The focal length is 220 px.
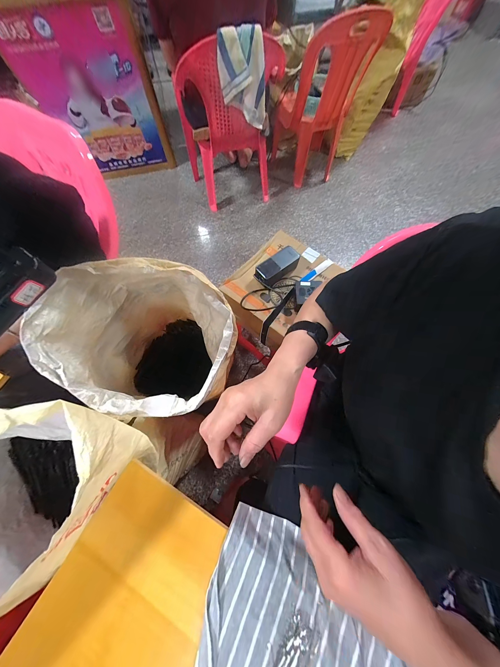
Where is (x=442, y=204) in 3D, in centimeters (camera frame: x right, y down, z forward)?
(119.4, -79.9, 136.0)

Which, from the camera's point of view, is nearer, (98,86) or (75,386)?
(75,386)

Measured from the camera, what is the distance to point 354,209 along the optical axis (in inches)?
51.76

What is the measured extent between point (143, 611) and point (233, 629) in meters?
0.122

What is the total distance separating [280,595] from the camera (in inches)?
11.70

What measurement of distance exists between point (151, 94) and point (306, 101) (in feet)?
2.602

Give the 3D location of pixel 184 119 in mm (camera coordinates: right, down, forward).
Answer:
(-313, -1016, 1040)

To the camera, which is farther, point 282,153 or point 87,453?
point 282,153

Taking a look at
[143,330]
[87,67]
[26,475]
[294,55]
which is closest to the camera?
[26,475]

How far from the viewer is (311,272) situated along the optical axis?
63.8 cm

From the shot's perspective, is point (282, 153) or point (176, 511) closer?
point (176, 511)

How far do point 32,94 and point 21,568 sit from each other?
180.8 centimetres

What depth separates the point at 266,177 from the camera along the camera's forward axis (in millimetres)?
1285

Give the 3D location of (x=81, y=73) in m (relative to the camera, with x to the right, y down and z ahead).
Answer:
(-0.787, -1.213, 1.022)

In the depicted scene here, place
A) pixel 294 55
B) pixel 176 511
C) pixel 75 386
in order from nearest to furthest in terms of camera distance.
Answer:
pixel 176 511
pixel 75 386
pixel 294 55

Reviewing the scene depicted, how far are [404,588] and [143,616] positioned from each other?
13.26 inches

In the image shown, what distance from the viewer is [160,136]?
51.28 inches

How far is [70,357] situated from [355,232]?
140.8 centimetres

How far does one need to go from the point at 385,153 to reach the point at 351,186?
453 mm

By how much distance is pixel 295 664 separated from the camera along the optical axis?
274 mm

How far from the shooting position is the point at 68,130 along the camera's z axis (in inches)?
18.50

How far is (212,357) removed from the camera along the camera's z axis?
0.598 m

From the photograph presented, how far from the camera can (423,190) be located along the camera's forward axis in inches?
54.32
